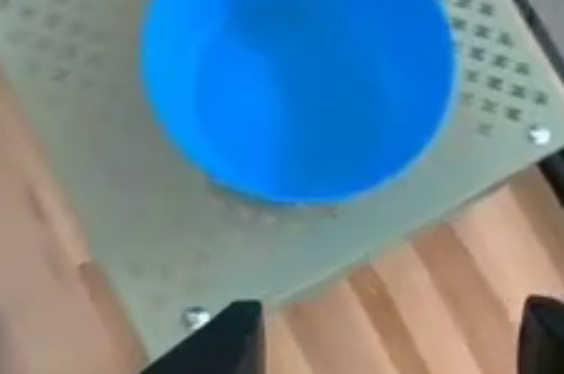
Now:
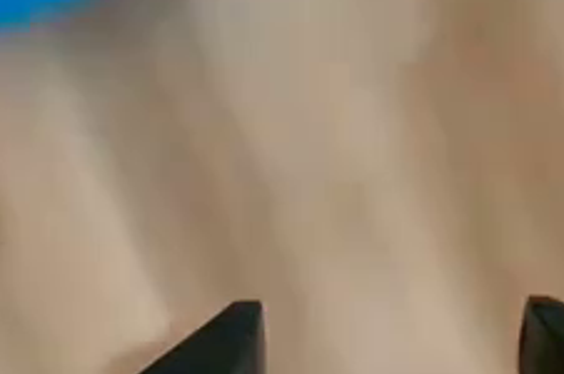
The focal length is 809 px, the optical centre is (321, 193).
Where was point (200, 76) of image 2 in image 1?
out of view
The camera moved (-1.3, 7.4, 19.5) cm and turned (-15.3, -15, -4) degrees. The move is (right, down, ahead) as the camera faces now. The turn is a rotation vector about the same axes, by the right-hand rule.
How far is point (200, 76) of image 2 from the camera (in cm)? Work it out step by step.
Same point in image 1: out of view, so can't triangulate
Depth by eye: about 28.9 cm
